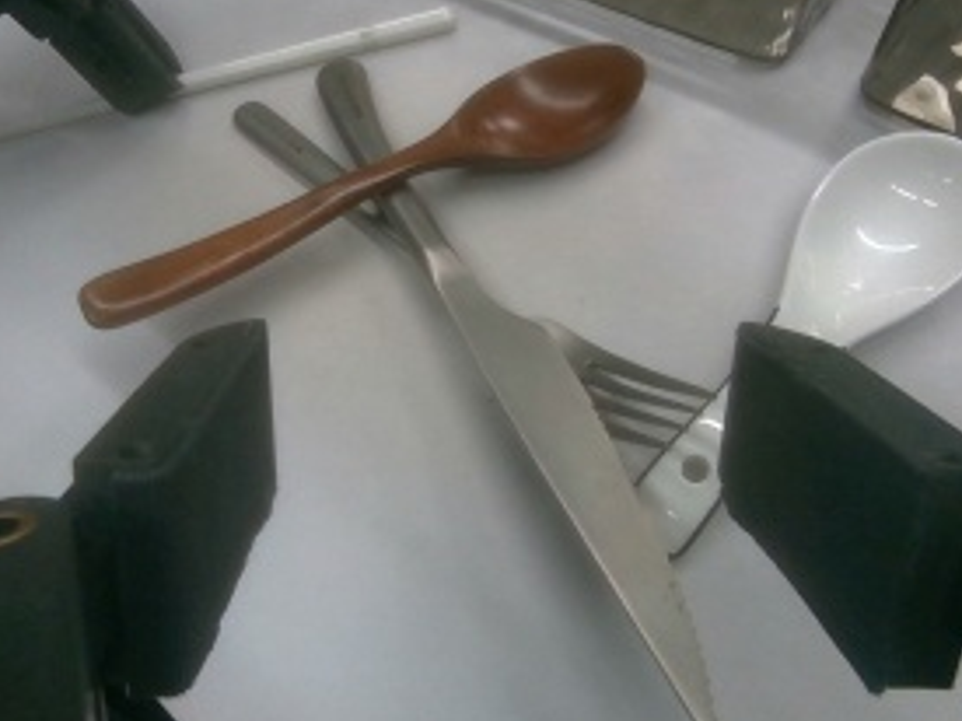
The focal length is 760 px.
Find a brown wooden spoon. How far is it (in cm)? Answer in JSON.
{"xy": [547, 113], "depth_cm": 23.1}
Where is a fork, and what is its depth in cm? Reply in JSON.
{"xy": [645, 400], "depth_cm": 19.1}
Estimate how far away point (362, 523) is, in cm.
18.4
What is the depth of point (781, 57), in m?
0.250
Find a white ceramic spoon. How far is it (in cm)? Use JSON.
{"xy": [900, 218], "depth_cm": 19.9}
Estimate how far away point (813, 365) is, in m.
0.086
